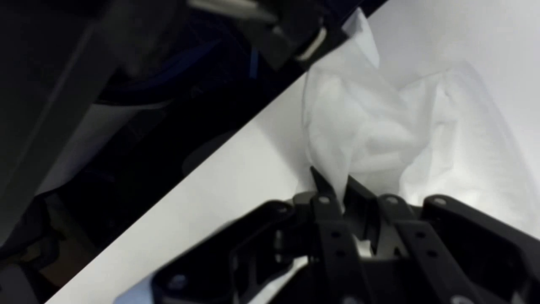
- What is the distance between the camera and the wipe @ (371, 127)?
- 157 mm
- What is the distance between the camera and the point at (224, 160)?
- 249 mm
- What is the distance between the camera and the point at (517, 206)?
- 181 mm
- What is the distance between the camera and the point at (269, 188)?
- 238 mm
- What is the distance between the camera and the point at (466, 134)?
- 175 mm
